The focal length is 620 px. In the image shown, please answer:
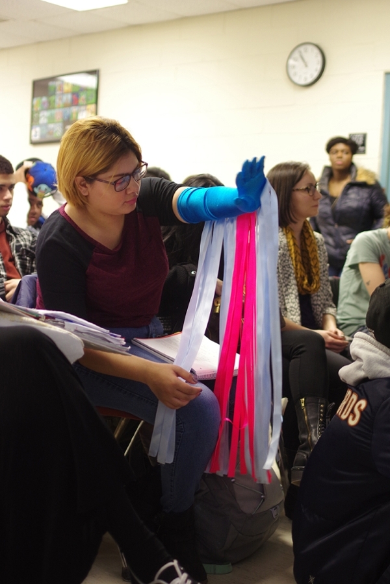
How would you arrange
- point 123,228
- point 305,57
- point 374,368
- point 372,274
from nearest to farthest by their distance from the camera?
1. point 374,368
2. point 123,228
3. point 372,274
4. point 305,57

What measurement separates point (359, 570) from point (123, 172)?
3.52 feet

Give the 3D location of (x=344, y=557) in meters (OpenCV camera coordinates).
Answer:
(0.33, 0.58, 1.36)

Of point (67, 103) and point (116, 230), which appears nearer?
point (116, 230)

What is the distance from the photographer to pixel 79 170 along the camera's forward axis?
1558 millimetres

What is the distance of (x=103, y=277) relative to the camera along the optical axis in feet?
5.14

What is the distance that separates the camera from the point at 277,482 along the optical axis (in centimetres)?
171

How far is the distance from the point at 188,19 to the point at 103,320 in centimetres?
476

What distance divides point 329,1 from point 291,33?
1.25 ft

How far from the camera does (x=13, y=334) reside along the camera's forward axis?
109cm

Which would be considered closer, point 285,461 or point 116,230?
point 116,230

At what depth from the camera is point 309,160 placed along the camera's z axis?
5043 millimetres

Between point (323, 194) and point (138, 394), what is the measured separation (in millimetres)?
3271

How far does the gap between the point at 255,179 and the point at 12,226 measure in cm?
140

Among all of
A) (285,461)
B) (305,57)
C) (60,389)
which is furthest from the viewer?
(305,57)

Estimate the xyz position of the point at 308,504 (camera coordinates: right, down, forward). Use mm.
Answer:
(271, 508, 1480)

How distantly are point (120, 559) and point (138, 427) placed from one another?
13.5 inches

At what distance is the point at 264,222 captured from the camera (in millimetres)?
1497

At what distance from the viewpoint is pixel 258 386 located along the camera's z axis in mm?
1518

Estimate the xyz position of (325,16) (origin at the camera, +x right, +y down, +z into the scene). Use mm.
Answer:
(1023, -2165, 4863)

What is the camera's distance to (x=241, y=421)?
155 cm

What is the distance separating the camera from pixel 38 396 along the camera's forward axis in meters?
1.10

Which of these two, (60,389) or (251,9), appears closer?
(60,389)
